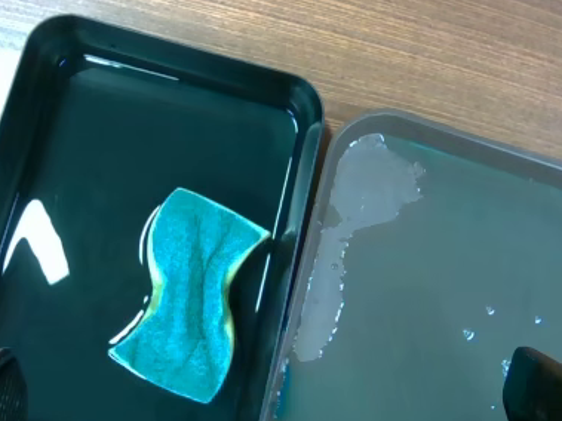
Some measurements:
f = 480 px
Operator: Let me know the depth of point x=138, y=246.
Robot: Approx. 0.310 metres.
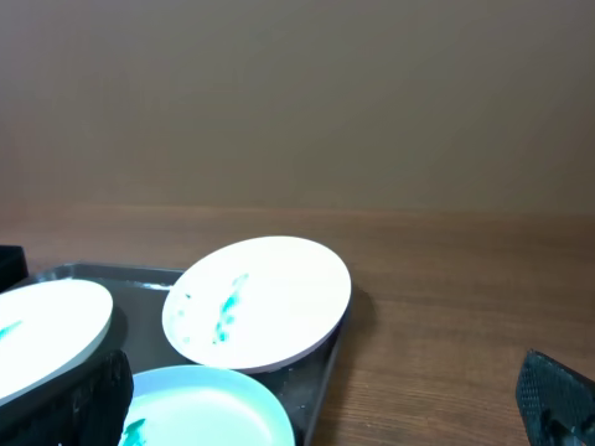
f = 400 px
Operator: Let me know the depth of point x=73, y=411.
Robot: Approx. 0.077 metres.
